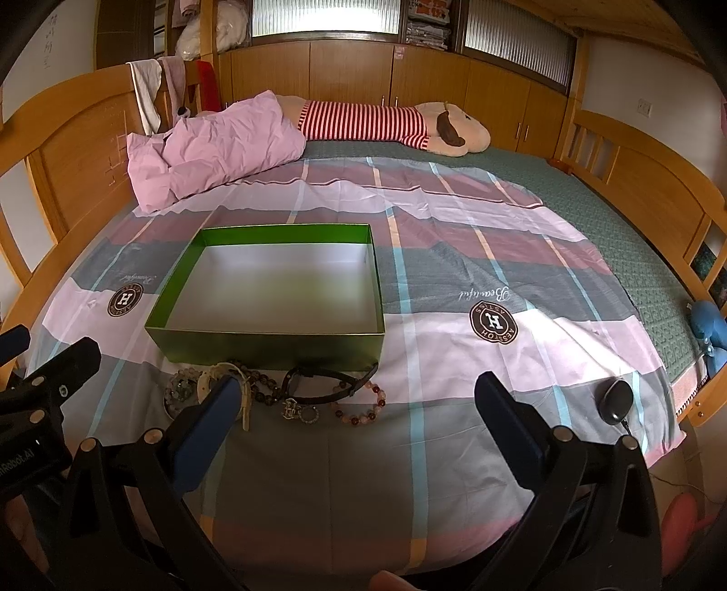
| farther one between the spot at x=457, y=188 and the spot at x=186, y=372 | the spot at x=457, y=188 |
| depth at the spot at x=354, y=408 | 29 centimeters |
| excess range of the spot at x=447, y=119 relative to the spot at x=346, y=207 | 33 centimeters |
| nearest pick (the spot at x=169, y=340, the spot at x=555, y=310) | the spot at x=169, y=340 |
